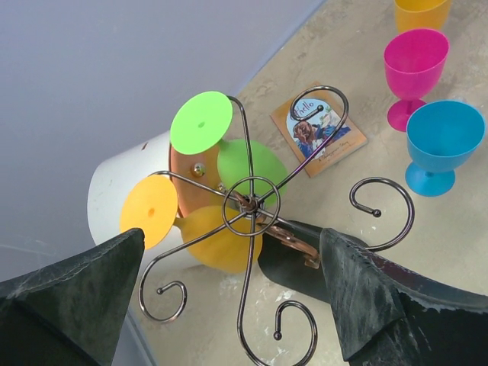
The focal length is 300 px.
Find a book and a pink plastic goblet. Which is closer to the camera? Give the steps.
Book: pixel (303, 136), depth ≈ 63.4 cm
Pink plastic goblet: pixel (415, 55), depth ≈ 47.3 cm
Compare the depths: 47.3 < 63.4
Closer: pink plastic goblet
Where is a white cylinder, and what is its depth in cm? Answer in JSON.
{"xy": [119, 173], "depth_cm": 46.0}
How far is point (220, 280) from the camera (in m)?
0.598
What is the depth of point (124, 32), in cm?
54.4
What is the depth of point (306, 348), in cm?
49.4
